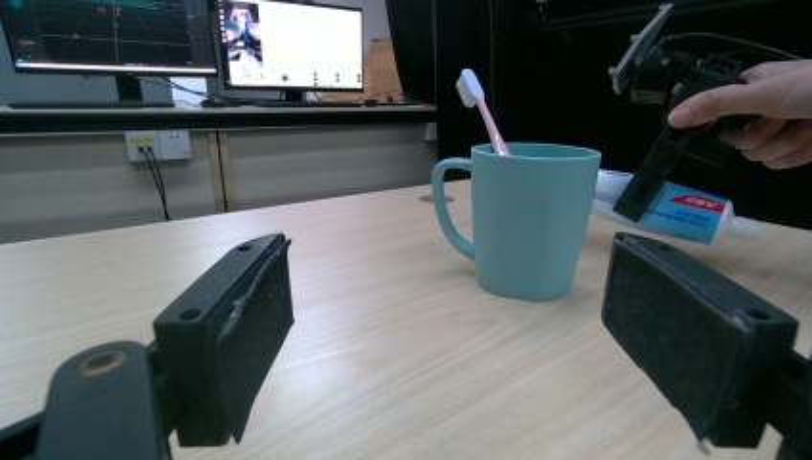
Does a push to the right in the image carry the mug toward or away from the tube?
toward
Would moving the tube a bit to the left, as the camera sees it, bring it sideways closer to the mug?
yes
